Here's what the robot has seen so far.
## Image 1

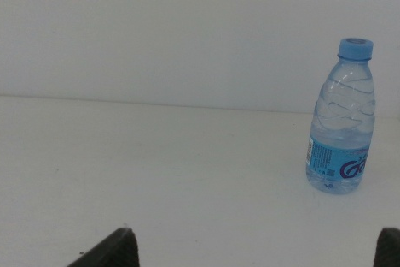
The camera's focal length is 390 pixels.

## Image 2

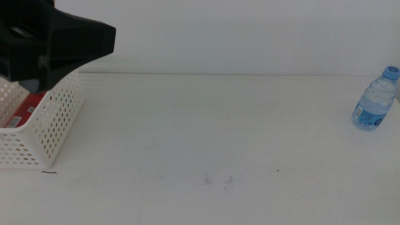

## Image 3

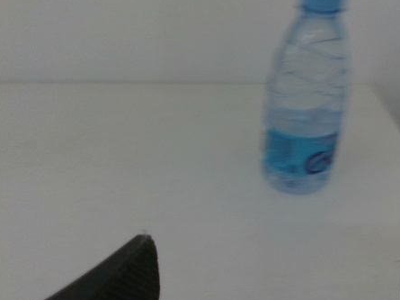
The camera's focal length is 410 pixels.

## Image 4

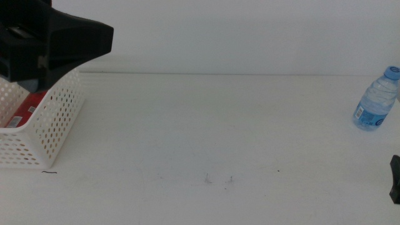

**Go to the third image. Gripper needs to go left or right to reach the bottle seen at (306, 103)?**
Right.

